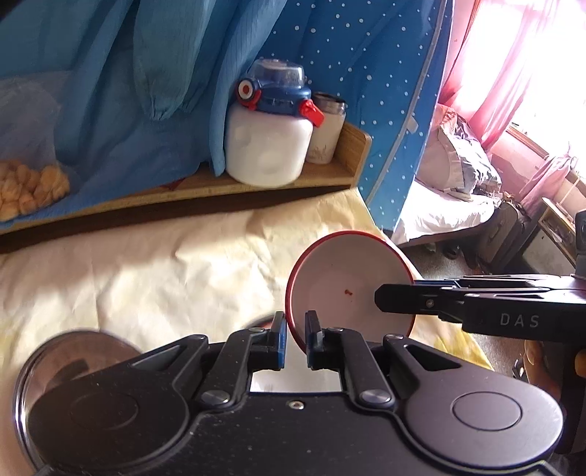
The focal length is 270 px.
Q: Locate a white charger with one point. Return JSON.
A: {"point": null}
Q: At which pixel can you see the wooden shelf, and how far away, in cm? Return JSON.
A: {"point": [329, 171], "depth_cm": 41.8}
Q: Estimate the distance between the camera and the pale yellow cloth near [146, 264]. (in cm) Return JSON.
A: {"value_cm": 29.1}
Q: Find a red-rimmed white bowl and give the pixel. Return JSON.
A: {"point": [344, 289]}
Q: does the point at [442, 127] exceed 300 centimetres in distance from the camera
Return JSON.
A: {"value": false}
